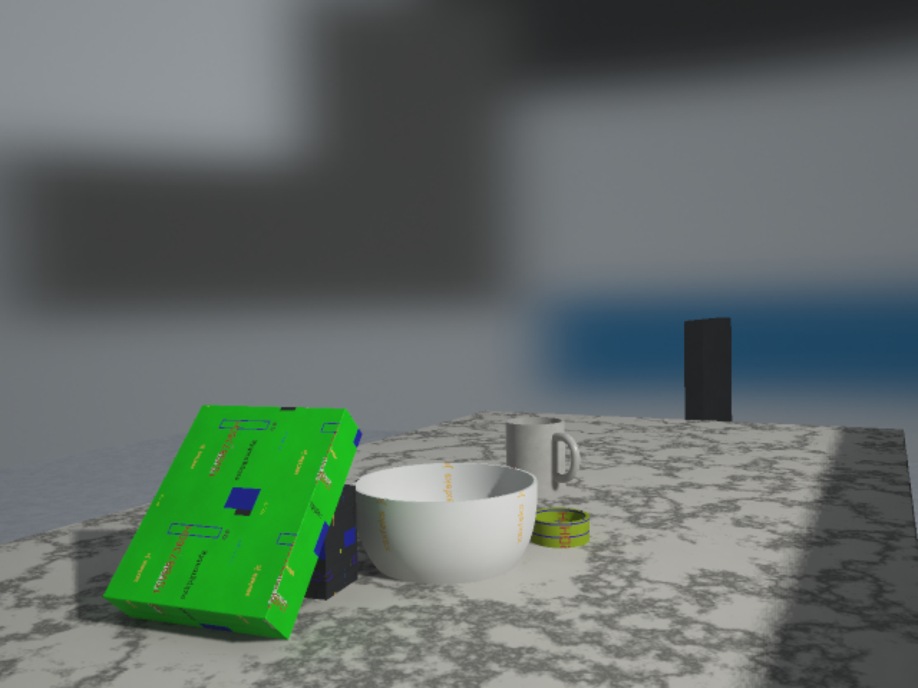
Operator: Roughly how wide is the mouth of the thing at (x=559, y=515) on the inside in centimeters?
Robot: 4.9
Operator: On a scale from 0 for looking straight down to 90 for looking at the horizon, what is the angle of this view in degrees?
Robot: 88
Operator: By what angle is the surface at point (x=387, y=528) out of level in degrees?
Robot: 85
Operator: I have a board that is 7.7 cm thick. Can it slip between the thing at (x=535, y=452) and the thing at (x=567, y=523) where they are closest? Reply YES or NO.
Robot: YES
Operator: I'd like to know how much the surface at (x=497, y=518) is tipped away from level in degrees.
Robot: 87
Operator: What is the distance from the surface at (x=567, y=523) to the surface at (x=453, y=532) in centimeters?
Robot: 14.4
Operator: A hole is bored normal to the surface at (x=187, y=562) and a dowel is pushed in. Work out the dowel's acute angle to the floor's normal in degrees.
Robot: 47
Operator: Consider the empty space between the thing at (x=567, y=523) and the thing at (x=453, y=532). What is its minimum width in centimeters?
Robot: 1.5
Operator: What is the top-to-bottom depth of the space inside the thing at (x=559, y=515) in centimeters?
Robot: 2.0
